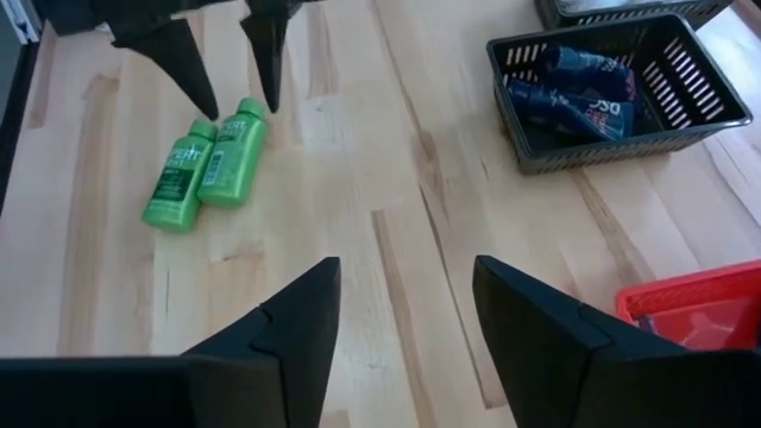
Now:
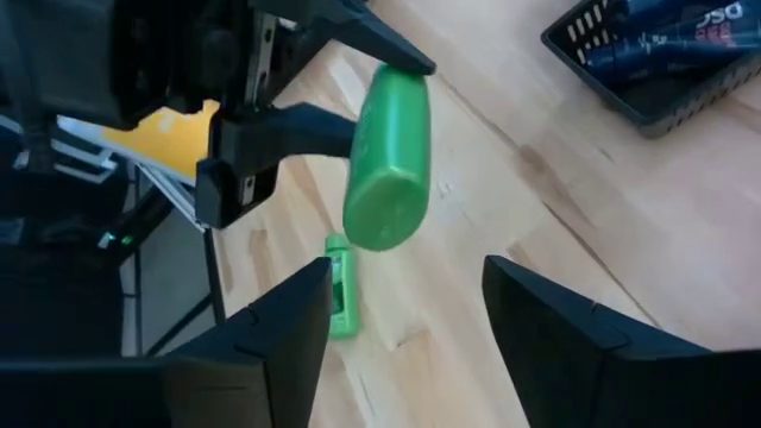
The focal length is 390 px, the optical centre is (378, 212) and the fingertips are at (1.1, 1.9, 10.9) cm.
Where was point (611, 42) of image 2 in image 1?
[531, 82]
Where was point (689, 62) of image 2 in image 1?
[571, 128]
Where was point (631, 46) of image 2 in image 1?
[544, 94]
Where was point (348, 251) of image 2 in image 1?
[215, 145]
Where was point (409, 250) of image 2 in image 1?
[278, 174]
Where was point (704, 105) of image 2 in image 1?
[567, 166]
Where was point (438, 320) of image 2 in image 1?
[277, 249]
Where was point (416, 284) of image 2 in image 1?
[271, 209]
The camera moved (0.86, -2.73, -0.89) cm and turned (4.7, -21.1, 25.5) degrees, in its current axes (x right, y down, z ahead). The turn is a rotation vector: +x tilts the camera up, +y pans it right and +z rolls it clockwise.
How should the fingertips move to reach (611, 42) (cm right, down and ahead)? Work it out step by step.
Same point in image 1: (531, 82)
Lens distortion: small
Corrected for the turn = (531, 82) rotated by (-4.7, 21.1, -25.5) degrees = (633, -4)
Disparity in y = -4 - 42 = -46 px
Pixels from centre = -4 - 212 = -216 px
Depth = (focal length * move down - pixels from centre * move ahead) / disparity = (390 * (-2.73) - (-216) * (-0.89)) / (-46) = (-1064.7 - 192.24) / (-46) = -1256.94 / (-46) = 27.3 cm
Right of the camera ≈ 16.6 cm
Down from the camera ≈ -12.1 cm
From the fingertips = (right, down, depth) - fingertips = (16.6, -12.1, 27.3) - (1.1, 1.9, 10.9) = (15.5, -14.0, 16.4) cm
If I closed now, would that point be between the fingertips? no
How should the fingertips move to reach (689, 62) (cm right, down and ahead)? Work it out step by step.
Same point in image 1: (571, 128)
Lens distortion: small
Corrected for the turn = (571, 128) rotated by (-4.7, 21.1, -25.5) degrees = (715, 12)
Disparity in y = 12 - 62 = -50 px
Pixels from centre = 12 - 212 = -200 px
Depth = (focal length * move down - pixels from centre * move ahead) / disparity = (390 * (-2.73) - (-200) * (-0.89)) / (-50) = (-1064.7 - 178) / (-50) = -1242.7 / (-50) = 24.9 cm
Right of the camera ≈ 20.1 cm
Down from the camera ≈ -9.7 cm
From the fingertips = (right, down, depth) - fingertips = (20.1, -9.7, 24.9) - (1.1, 1.9, 10.9) = (19.0, -11.6, 14.0) cm
If I closed now, would that point be between the fingertips? no
